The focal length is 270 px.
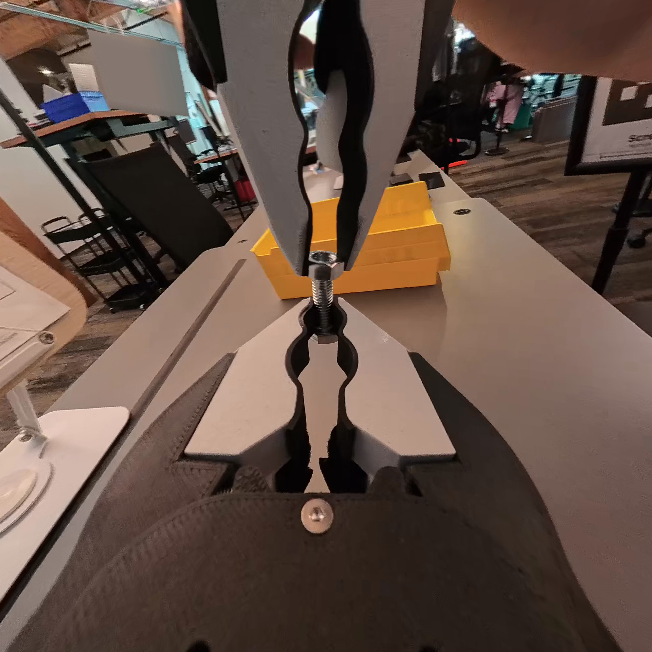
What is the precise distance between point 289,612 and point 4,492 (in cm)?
44.0

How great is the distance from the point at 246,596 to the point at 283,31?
12.9 cm

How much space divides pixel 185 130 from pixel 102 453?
5.585 metres

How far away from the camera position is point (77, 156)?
1.869m

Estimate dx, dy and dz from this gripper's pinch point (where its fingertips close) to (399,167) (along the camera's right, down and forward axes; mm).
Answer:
(324, -681, 1046)

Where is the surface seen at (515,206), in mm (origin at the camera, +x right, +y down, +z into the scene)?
(1485, -939, 2146)

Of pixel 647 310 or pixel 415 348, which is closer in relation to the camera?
pixel 415 348

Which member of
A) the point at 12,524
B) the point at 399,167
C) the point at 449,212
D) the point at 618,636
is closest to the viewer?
the point at 618,636

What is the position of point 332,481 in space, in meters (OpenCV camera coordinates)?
(0.006, 0.135, 0.238)

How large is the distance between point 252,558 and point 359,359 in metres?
0.060

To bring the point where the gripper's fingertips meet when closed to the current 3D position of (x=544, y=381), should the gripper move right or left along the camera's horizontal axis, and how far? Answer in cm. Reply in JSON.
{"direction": "right", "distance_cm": 21.3}

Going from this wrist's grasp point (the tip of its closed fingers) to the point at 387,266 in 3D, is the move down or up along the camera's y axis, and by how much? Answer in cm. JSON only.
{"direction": "up", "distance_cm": 7.4}

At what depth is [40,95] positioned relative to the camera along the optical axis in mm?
4730

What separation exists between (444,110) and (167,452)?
221.9 cm

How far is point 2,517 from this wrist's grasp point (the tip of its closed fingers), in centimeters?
39.4

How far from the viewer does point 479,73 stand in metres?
1.657

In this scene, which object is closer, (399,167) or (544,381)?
(544,381)

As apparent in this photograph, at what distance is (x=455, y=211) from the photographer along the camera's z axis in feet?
2.047

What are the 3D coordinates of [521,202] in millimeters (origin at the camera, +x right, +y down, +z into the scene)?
(1549, -974, 2165)

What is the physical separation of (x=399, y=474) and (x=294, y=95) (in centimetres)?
10.9

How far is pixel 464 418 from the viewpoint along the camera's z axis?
0.072 m

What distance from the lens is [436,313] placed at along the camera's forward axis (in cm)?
37.5

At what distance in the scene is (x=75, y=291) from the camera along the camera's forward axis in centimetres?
31.0

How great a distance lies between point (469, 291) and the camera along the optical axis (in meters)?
0.395

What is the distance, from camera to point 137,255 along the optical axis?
2219 mm

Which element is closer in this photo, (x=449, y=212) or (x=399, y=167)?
(x=449, y=212)

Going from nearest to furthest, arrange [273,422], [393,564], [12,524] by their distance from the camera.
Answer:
[393,564]
[273,422]
[12,524]
